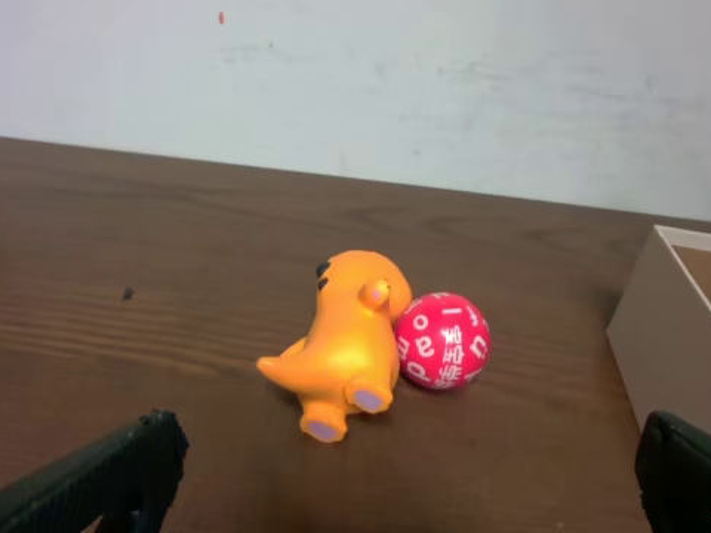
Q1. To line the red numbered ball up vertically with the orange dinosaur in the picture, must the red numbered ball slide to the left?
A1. yes

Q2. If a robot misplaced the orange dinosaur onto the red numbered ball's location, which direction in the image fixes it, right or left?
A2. left

